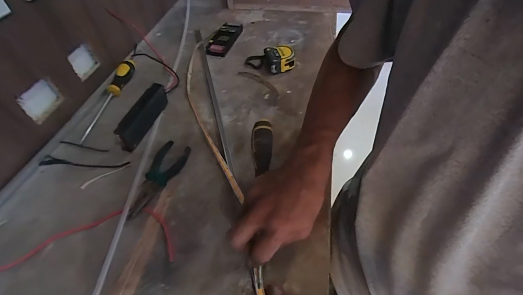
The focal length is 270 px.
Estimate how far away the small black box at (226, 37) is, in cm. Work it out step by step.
Edge pixels: (234, 24), (212, 55)
Real size across the view ≈ 10.5 cm
Size in the image = √((234 - 212)² + (55 - 24)²) = 38 px
Distance = focal length × real size / size in the image = 270 × 10.5 / 38 = 74.6 cm
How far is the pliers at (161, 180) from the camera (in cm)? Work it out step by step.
Edge pixels: (171, 140), (128, 220)
Real size across the view ≈ 15.5 cm
Size in the image = √((171 - 128)² + (220 - 140)²) = 91 px
Distance = focal length × real size / size in the image = 270 × 15.5 / 91 = 46.0 cm
